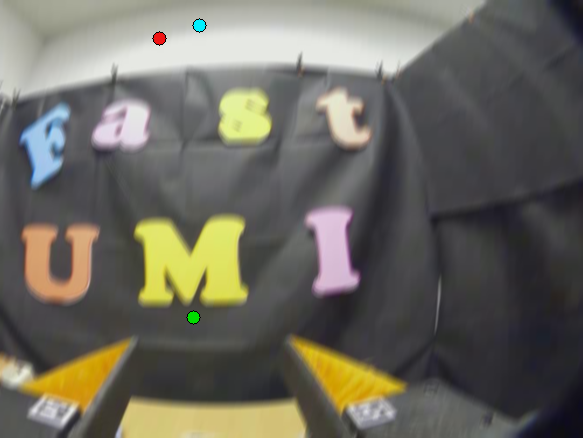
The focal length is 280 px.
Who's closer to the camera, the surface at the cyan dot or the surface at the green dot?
The surface at the green dot
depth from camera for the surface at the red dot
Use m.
1.018 m
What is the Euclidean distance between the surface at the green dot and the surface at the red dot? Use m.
1.454 m
